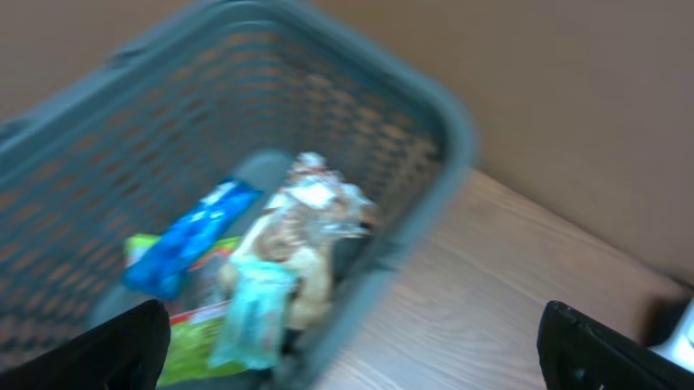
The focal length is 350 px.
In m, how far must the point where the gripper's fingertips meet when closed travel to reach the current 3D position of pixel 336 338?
0.150

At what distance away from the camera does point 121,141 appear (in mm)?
347

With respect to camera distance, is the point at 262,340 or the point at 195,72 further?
the point at 262,340

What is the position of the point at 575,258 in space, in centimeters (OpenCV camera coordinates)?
(37.7, 10.4, 58.1)

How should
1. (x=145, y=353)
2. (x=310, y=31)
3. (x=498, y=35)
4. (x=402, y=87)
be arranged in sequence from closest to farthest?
1. (x=145, y=353)
2. (x=402, y=87)
3. (x=310, y=31)
4. (x=498, y=35)

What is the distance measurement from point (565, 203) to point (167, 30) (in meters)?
0.622

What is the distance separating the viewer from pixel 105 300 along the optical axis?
0.439m

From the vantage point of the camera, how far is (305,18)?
1.145 feet

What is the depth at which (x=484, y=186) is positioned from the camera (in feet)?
2.041

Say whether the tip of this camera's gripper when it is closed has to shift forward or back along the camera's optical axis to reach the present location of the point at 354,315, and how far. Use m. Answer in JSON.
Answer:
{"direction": "forward", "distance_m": 0.143}

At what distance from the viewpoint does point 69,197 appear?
1.090 ft

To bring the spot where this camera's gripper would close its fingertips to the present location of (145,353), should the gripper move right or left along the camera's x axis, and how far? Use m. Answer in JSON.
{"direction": "left", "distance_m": 0.047}

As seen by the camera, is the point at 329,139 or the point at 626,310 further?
the point at 626,310

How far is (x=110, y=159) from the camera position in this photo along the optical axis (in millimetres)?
347

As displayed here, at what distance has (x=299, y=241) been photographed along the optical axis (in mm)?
475

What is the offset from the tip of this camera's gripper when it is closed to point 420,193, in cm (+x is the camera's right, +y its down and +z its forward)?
(6.4, -3.6, 21.4)

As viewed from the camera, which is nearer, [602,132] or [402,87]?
[402,87]

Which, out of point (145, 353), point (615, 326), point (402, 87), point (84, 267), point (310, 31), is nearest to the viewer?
point (145, 353)

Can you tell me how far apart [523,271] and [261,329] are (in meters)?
0.411

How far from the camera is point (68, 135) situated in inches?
11.84

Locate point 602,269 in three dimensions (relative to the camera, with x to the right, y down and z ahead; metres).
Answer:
(0.421, 0.122, 0.579)

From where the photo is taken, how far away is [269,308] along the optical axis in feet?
1.386

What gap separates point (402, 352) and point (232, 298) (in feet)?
0.798

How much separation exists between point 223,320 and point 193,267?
8.5cm

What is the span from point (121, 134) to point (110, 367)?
13.24 inches

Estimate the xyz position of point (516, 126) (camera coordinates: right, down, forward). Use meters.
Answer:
(0.258, -0.107, 0.537)

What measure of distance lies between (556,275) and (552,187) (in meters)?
0.144
